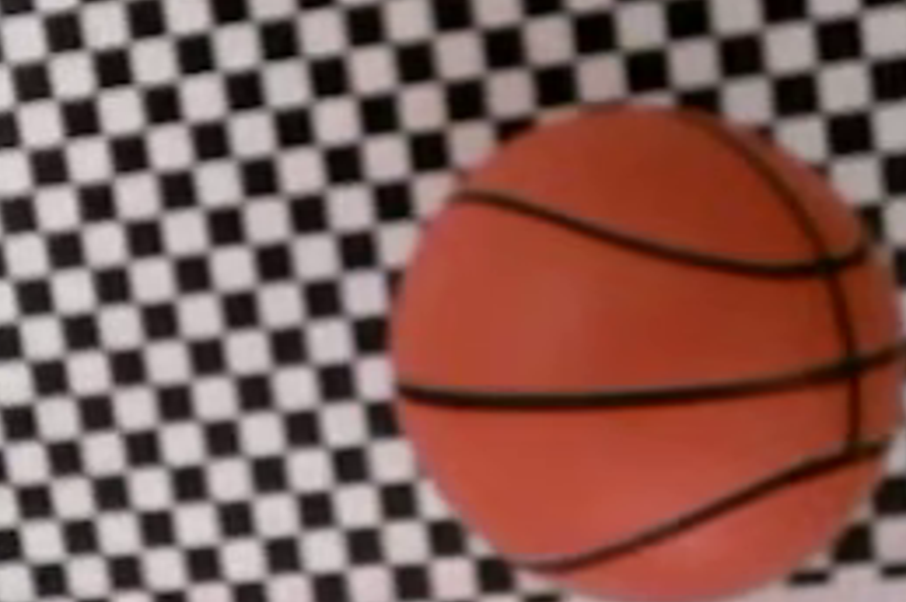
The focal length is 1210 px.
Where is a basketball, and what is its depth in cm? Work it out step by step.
Location: (645, 348)
Opposite edges: (393, 355), (904, 355)
Size in the image = 904 - 393 = 511 px
Actual size ≈ 5.8 cm
Distance = focal length * actual size / size in the image = 1210 * 5.8 / 511 = 13.7 cm
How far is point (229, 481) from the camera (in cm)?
20.6
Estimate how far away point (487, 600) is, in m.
0.204
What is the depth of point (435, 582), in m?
0.204
